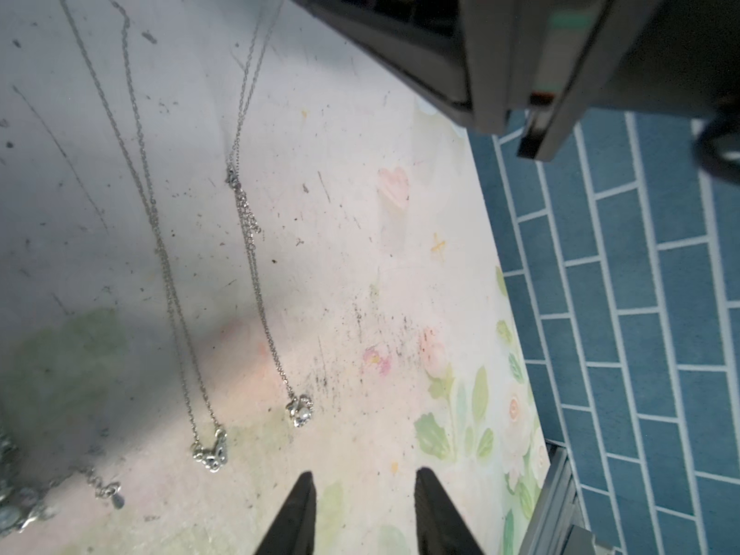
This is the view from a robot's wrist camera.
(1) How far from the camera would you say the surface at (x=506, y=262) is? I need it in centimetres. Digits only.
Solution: 41.4
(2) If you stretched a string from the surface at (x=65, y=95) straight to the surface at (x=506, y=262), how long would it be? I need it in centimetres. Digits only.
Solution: 41.9
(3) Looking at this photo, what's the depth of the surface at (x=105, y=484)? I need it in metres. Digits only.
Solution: 0.107
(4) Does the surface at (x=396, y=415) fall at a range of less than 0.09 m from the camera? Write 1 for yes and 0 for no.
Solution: 0
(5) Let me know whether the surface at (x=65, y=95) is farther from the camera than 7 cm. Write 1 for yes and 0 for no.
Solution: 1
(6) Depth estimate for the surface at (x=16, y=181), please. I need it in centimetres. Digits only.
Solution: 10.5
